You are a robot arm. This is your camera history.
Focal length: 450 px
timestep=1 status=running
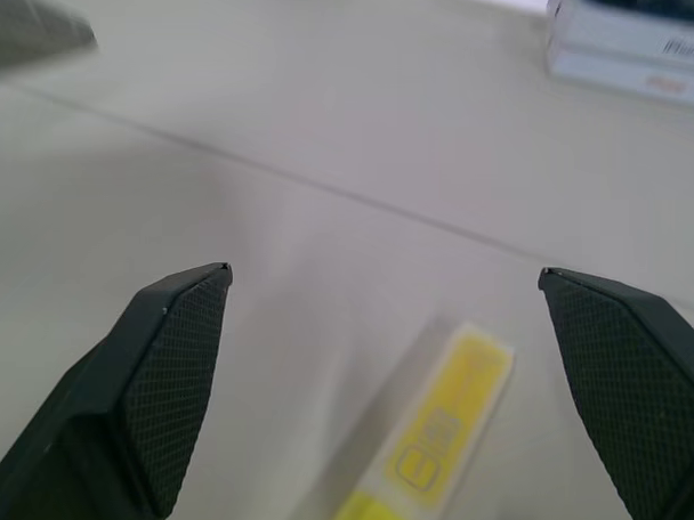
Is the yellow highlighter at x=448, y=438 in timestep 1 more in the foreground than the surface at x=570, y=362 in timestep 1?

No.

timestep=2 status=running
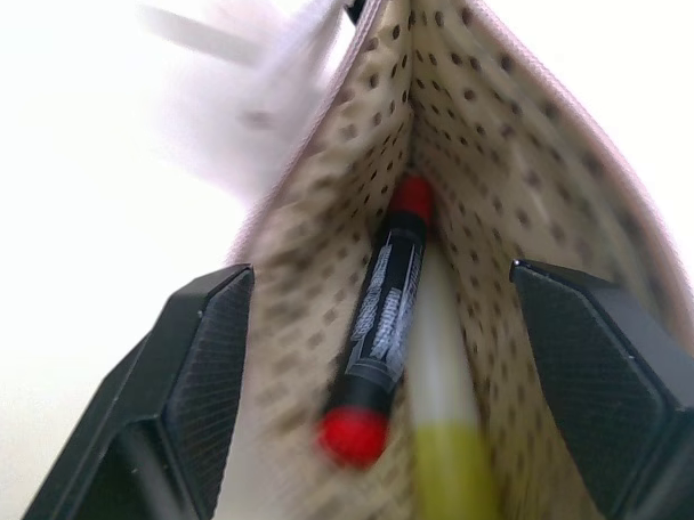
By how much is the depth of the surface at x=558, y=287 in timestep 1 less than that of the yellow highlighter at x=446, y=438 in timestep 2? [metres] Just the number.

0.051

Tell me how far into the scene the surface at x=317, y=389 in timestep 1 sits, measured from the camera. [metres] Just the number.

0.157

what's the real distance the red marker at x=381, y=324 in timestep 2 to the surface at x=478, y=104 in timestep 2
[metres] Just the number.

0.072

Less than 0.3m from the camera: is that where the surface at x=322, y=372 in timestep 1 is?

Yes.

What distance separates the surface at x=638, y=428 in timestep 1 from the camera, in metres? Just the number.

0.068

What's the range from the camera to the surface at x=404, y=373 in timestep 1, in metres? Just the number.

0.166

